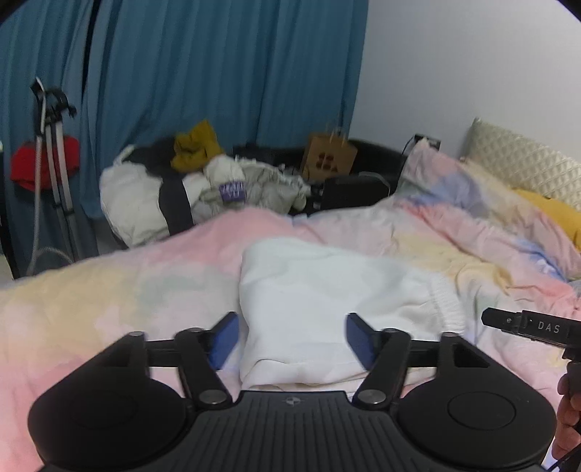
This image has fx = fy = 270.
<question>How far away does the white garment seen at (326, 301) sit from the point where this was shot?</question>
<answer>0.372 m</answer>
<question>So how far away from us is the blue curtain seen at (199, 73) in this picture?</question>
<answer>1.147 m</answer>
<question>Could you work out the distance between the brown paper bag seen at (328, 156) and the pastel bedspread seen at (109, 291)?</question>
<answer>1.461 m</answer>
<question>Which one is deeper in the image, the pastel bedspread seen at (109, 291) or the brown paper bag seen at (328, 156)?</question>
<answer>The brown paper bag</answer>
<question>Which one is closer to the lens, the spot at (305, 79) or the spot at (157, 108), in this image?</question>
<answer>The spot at (157, 108)</answer>
